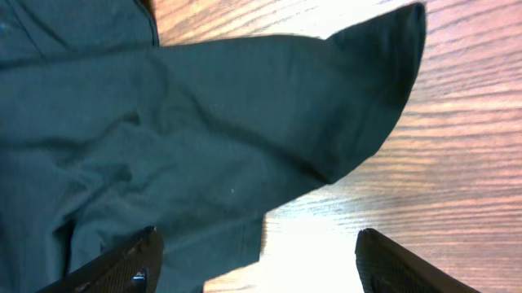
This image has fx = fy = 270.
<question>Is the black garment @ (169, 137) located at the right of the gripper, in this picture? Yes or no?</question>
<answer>no</answer>
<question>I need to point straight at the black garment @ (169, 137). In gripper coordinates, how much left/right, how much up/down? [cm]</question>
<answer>To center the black garment @ (169, 137) on the tool axis, the gripper moves 8.8cm to the left and 2.9cm down.</answer>
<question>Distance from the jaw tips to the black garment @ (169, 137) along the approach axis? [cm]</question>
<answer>Ignoring sideways offset, the black garment @ (169, 137) is ahead of the fingertips along the gripper's pointing direction by 16.4cm.</answer>
